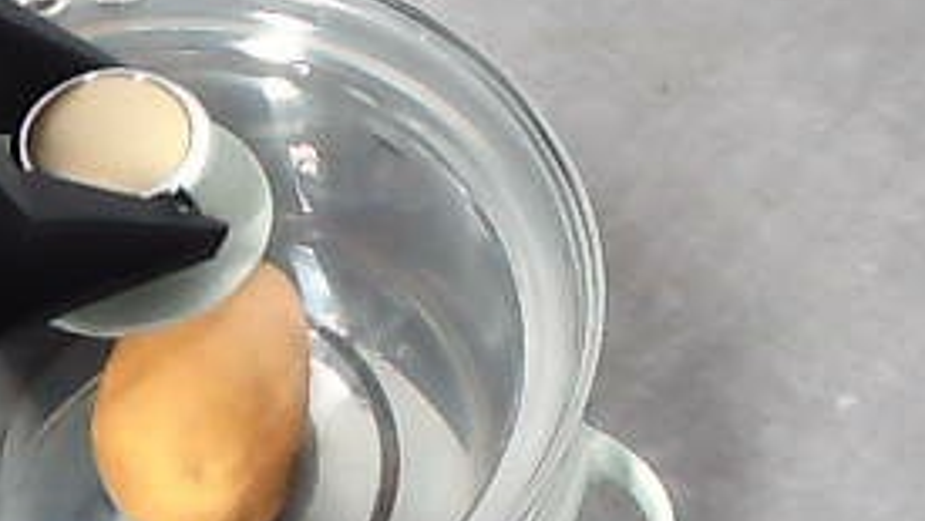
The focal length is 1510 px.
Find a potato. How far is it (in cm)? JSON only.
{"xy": [200, 425], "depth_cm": 43.2}
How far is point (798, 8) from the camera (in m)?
0.634
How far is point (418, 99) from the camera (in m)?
0.441
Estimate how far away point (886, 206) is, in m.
0.590
